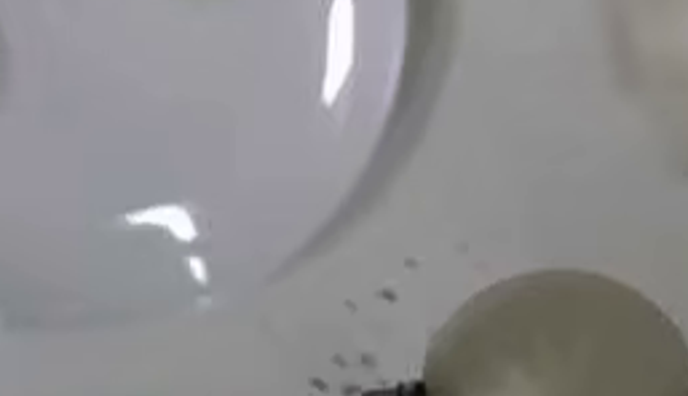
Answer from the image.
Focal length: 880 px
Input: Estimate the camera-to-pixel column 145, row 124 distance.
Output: 45.0 cm
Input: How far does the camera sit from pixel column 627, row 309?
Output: 22.0 cm
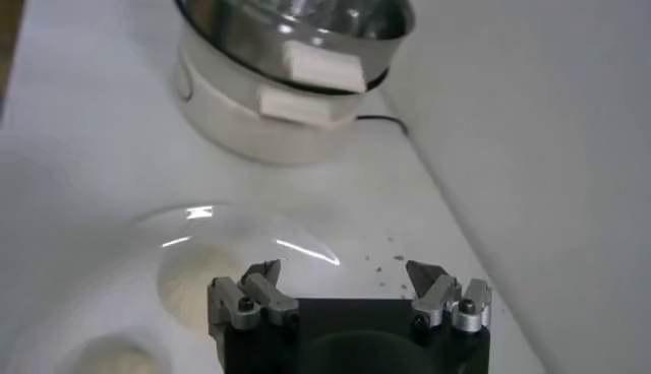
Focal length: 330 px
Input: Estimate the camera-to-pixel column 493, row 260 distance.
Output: 50.8 cm
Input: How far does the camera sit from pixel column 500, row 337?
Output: 43.5 cm
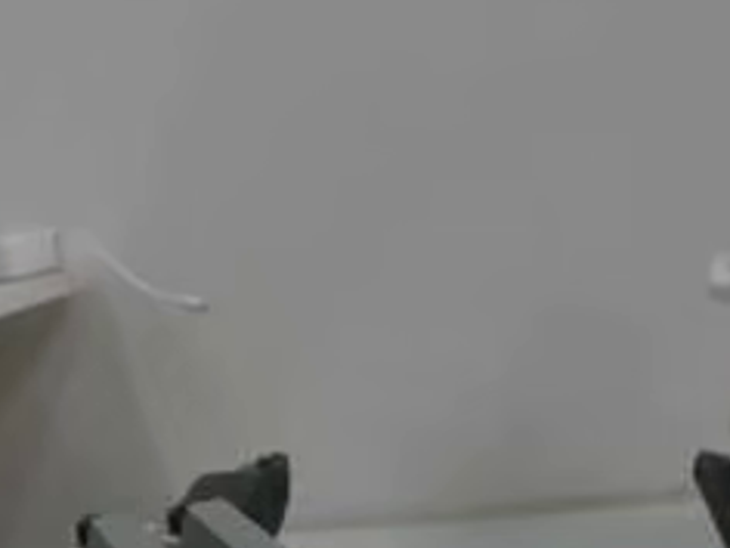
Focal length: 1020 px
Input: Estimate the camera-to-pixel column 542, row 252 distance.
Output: 67.6 cm
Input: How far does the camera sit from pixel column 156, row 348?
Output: 72.8 cm
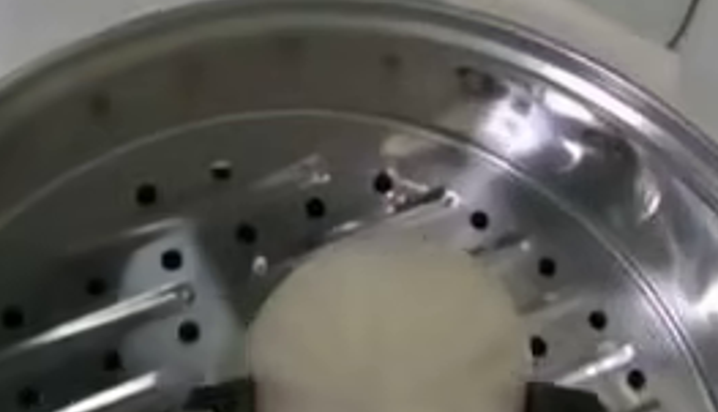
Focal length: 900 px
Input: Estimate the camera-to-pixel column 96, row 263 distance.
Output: 27.3 cm
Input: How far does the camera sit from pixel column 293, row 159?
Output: 29.4 cm
